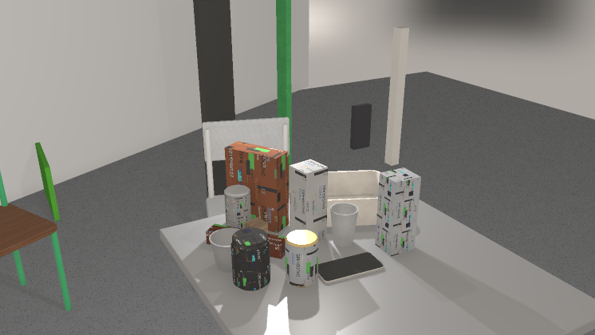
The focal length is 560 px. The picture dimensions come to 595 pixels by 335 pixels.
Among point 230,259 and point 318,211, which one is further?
point 318,211

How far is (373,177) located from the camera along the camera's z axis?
5.407ft

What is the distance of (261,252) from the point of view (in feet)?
3.880

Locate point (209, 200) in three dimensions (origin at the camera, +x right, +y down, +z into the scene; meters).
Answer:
(-0.438, 0.165, 2.753)

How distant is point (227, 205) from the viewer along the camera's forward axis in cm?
140.9

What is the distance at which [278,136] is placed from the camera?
107.93 inches

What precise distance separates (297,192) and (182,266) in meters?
0.333

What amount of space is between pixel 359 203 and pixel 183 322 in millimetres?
1468

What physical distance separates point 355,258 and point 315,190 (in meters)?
0.189

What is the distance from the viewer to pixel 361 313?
3.757ft

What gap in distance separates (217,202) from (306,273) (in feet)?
5.191

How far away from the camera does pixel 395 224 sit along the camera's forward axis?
1.318 meters

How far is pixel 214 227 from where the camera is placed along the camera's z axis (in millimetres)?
1406

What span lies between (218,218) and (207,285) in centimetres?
32.2

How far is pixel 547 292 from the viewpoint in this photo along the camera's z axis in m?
1.214

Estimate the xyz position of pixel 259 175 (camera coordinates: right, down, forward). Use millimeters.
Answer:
(-97, 20, 1418)

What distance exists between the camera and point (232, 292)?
3.975ft

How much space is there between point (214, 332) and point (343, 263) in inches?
55.91

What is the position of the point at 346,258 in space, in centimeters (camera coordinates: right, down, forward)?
(11.7, 21.8, 132.4)
